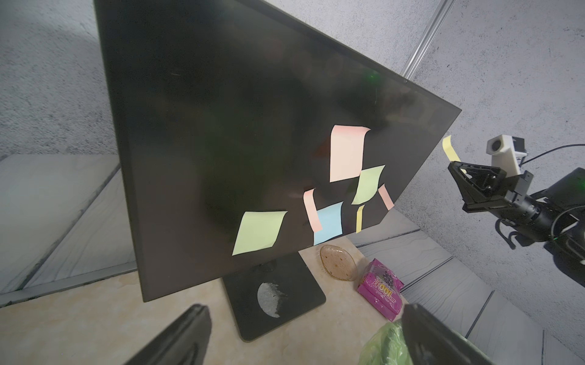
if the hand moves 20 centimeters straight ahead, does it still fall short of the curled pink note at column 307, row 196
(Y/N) Y
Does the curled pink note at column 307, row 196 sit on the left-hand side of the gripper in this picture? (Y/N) N
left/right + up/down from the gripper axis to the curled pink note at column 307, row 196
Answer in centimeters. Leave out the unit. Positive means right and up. [1.8, -7.8]
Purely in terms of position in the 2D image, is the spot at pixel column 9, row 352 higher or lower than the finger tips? lower
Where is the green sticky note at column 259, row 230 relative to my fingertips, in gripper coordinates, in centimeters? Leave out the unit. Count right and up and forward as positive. [-6.1, -11.5, 20.3]
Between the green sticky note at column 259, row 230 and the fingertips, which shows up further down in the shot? the fingertips
